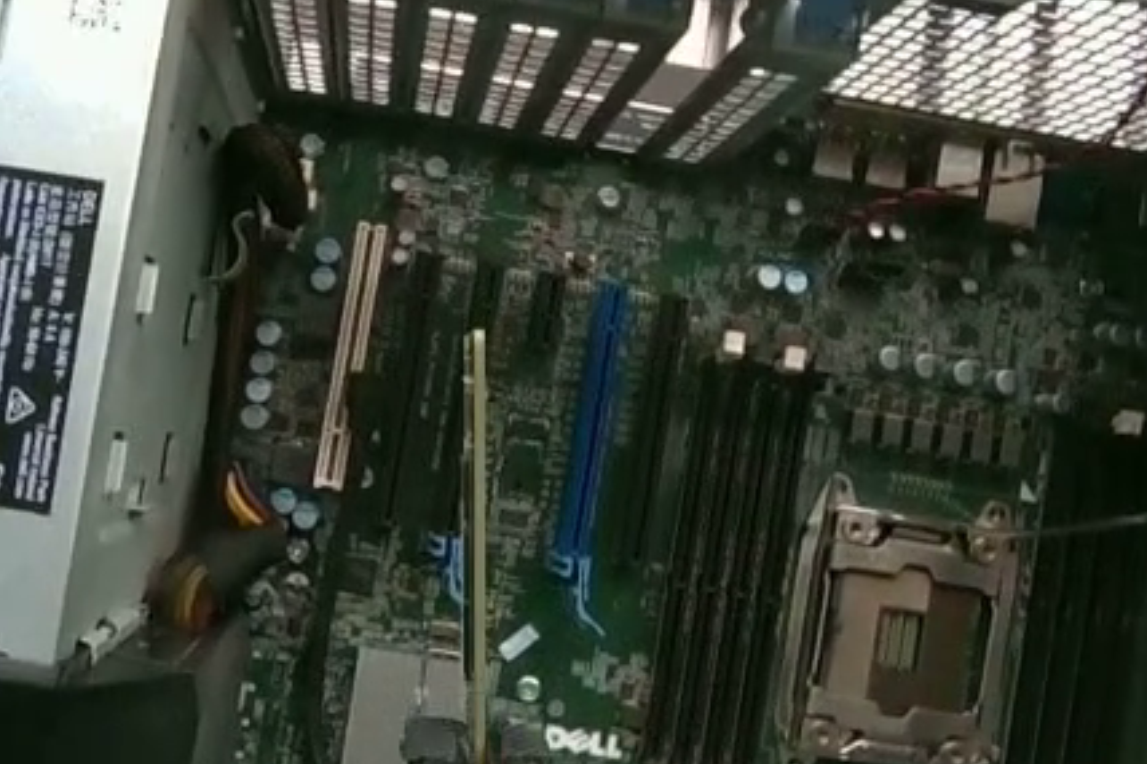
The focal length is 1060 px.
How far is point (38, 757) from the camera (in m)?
0.20
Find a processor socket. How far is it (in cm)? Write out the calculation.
Location: (899, 601)
Edge pixels: (791, 622), (1006, 654)
Apparent size = sqrt((1006 - 791)^2 + (654 - 622)^2) = 217 px
Physical size: about 7.7 cm
Depth = focal length * physical size / apparent size = 1060 * 7.7 / 217 = 37.6 cm
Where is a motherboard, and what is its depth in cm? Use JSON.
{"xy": [810, 414], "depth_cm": 35.3}
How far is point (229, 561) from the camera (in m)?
0.28
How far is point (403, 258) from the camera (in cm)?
34.1
